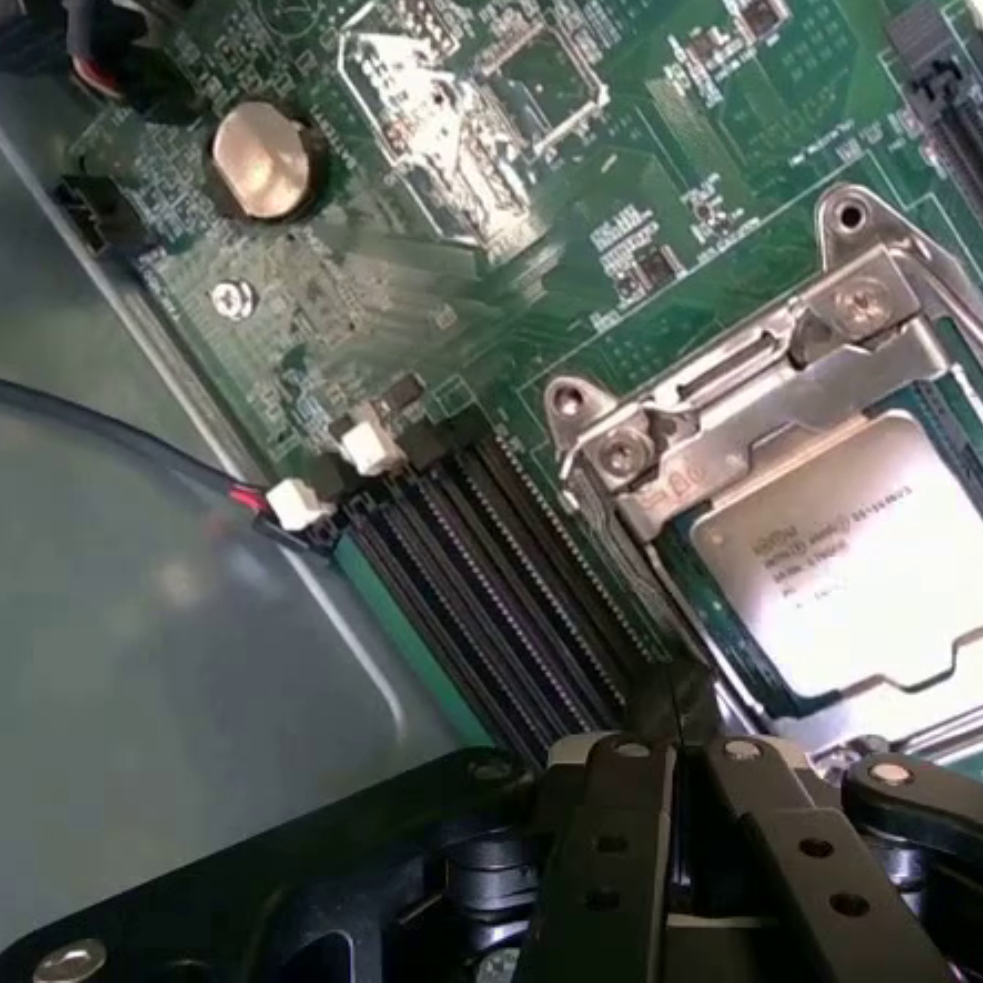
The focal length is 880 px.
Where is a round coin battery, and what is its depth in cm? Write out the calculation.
Location: (262, 156)
Opposite edges: (267, 100), (267, 220)
Span in the image = 220 − 100 = 120 px
Physical span ≈ 2.1 cm
Depth = focal length × physical span ÷ span in the image = 880 × 2.1 ÷ 120 = 15.4 cm
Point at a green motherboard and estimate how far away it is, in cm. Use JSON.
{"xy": [444, 138], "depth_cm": 15.1}
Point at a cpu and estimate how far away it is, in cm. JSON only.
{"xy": [857, 551], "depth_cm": 14.3}
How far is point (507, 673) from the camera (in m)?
0.17
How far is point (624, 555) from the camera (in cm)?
16.0
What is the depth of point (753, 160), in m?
0.14
